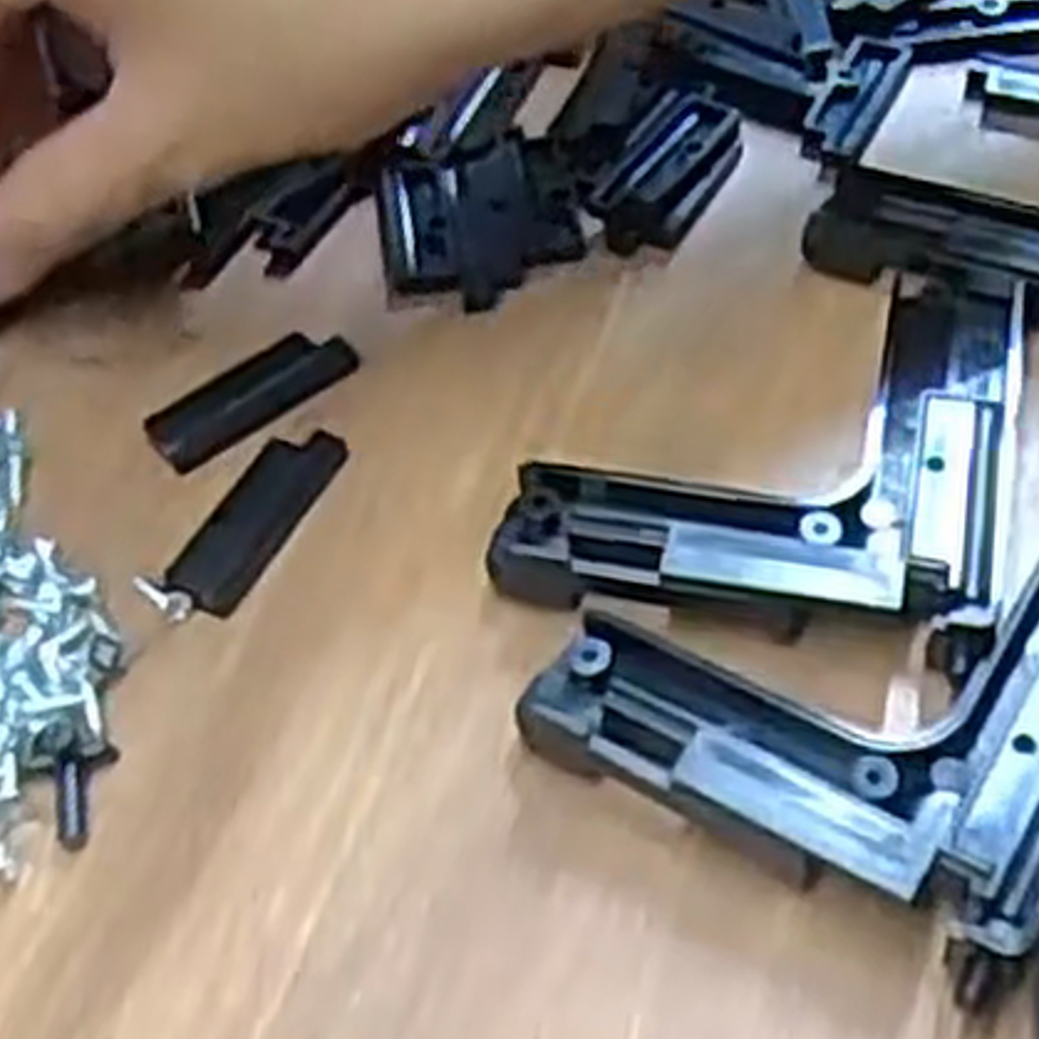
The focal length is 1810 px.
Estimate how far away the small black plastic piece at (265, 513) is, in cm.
28.3
